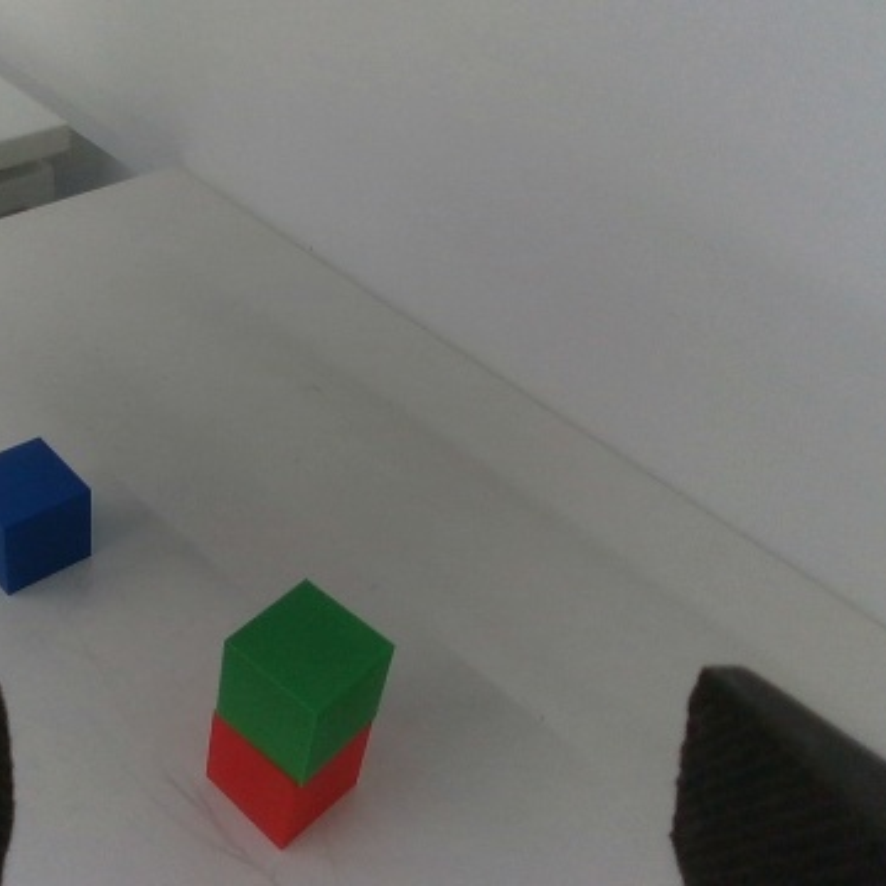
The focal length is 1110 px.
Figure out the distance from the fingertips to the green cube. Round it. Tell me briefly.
Approximately 33 cm.

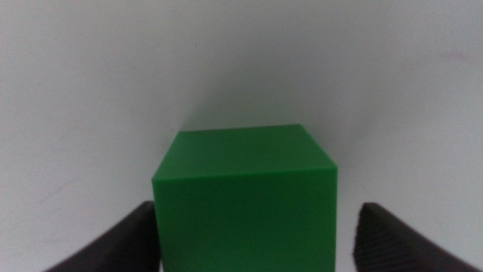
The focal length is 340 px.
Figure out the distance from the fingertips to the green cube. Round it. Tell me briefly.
Approximately 3 cm.

